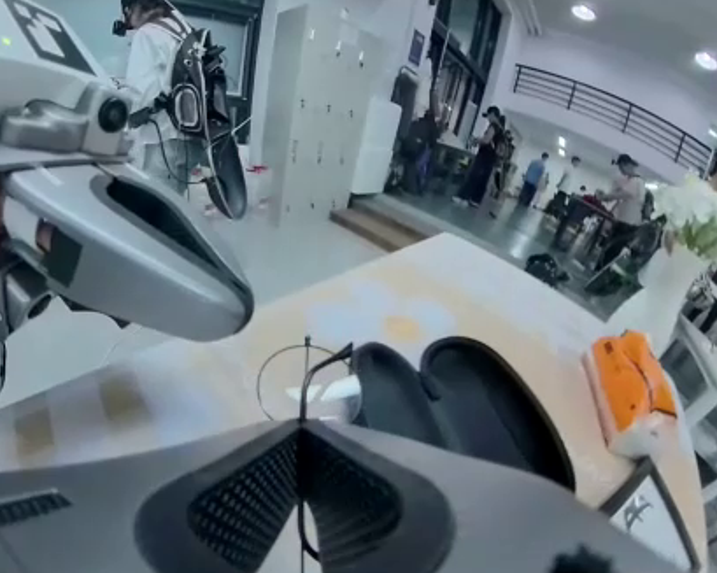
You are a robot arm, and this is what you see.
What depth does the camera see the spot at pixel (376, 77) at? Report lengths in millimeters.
About 2140 mm.
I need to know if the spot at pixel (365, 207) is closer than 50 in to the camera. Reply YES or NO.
NO.
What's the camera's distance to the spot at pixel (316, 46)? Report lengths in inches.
About 62.1 in.
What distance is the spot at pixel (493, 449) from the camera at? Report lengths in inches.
About 6.9 in.
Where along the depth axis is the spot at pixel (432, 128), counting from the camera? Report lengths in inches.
About 121.2 in.
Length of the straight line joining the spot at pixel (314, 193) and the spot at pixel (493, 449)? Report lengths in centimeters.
About 245.0 cm.
